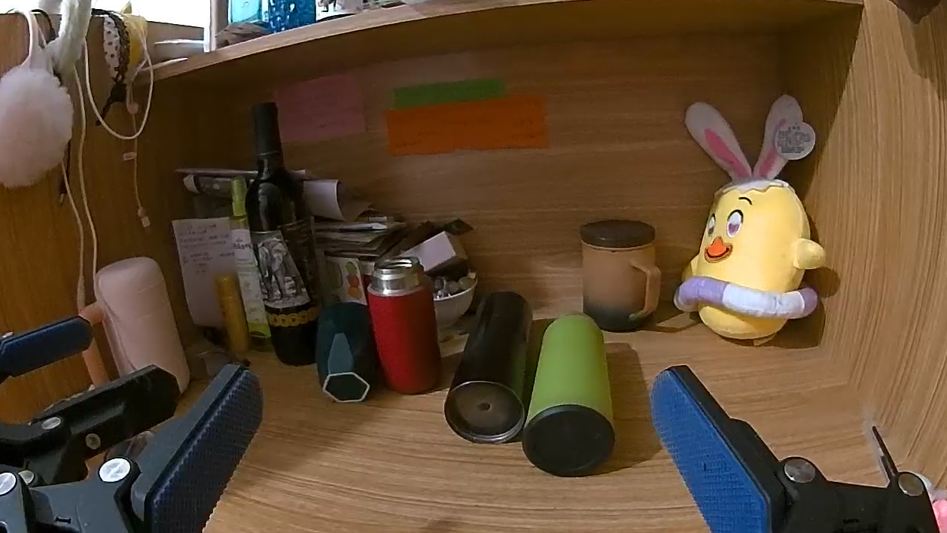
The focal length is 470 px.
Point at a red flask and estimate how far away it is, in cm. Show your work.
Pixel: (403, 325)
Opposite edges: (396, 258), (411, 394)
Span in pixels = sqrt((411 - 396)^2 + (394 - 258)^2) = 137 px
Actual span ≈ 13.3 cm
Distance from the camera = focal length * actual span / span in pixels = 470 * 13.3 / 137 = 45.6 cm
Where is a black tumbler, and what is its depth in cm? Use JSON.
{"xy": [490, 367], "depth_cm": 36.5}
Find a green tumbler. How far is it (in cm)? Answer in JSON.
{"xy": [569, 393], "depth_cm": 31.0}
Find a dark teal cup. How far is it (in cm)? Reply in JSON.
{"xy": [347, 351], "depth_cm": 42.4}
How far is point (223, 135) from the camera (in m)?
0.631
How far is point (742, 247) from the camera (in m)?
0.409
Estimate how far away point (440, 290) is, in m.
0.551
